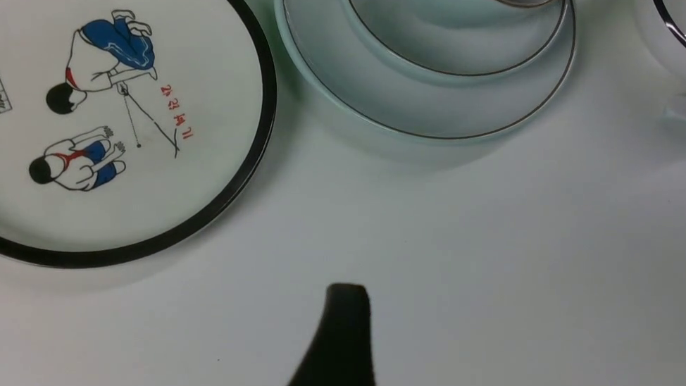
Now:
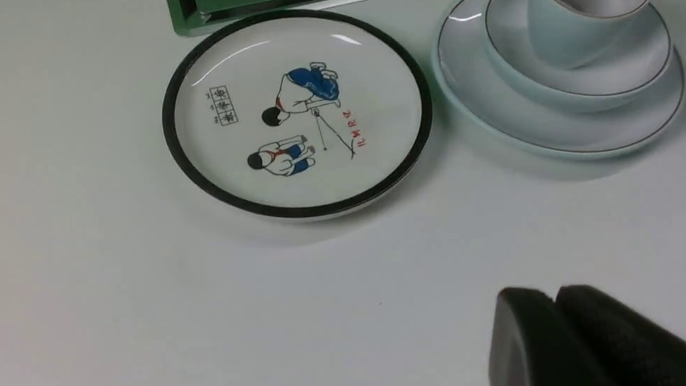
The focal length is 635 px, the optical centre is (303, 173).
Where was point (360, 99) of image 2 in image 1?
[182, 68]
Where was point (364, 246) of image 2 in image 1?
[195, 280]
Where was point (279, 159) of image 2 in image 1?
[75, 165]
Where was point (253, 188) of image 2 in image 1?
[38, 217]
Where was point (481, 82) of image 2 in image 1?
[339, 38]
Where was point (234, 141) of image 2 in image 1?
[7, 142]
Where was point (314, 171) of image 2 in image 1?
[125, 180]
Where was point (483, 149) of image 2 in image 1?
[342, 131]
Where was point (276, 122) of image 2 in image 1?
[67, 107]
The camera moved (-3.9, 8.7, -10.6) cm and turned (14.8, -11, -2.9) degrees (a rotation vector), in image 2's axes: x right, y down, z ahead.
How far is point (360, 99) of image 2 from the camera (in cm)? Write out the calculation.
Same point in image 1: (182, 68)
Lens distortion: small
Without the rotation = (182, 68) rotated by (-14.8, 11, 2.9) degrees = (308, 231)
Parallax in y = 231 − 99 = 132 px
Pixels from centre = 231 − 173 = 58 px
Depth = (focal length × move down − pixels from centre × move ahead) ÷ parallax = (635 × 8.7 − 58 × (-10.6)) ÷ 132 = (5524.5 − (-614.8)) ÷ 132 = 6139.3 ÷ 132 = 46.5 cm
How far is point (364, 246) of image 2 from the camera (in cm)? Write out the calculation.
Same point in image 1: (195, 280)
Lens distortion: small
Without the rotation = (195, 280) rotated by (-14.8, 11, 2.9) degrees = (305, 455)
Parallax in y = 455 − 246 = 209 px
Pixels from centre = 455 − 173 = 282 px
Depth = (focal length × move down − pixels from centre × move ahead) ÷ parallax = (635 × 8.7 − 282 × (-10.6)) ÷ 209 = (5524.5 − (-2989.2)) ÷ 209 = 8513.7 ÷ 209 = 40.7 cm
